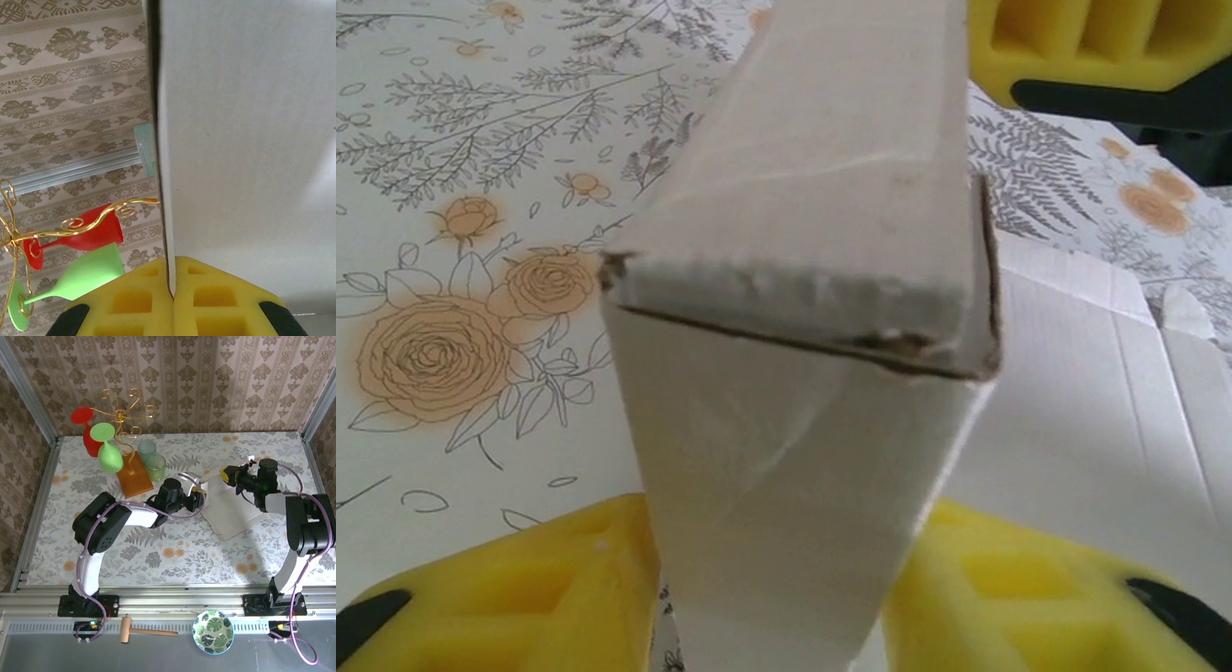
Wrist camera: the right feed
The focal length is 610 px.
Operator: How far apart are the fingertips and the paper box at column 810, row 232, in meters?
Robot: About 0.062 meters.
